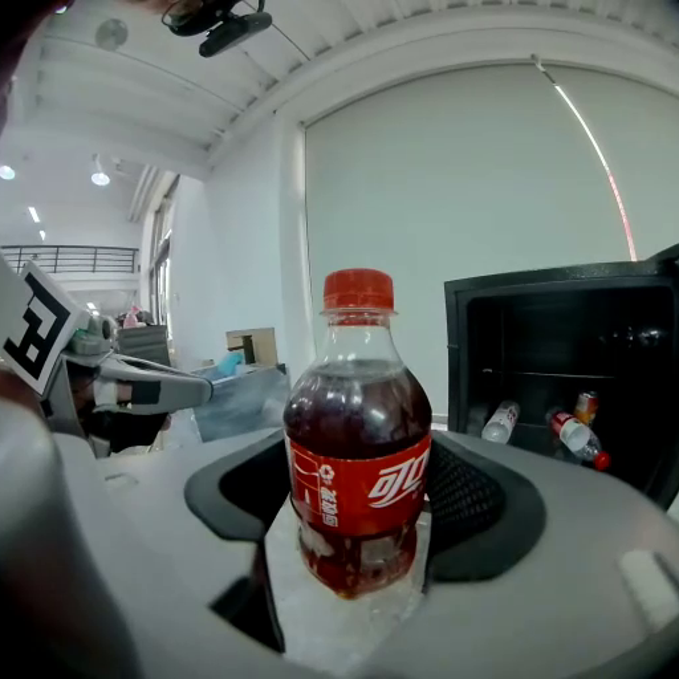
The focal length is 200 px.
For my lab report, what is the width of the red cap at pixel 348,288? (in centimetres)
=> 1.7 centimetres
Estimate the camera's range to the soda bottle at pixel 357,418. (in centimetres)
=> 6.9 centimetres
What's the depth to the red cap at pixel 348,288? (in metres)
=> 0.085 metres
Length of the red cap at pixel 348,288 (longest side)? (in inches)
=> 1.2 inches
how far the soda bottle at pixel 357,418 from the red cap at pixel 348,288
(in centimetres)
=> 5.3 centimetres
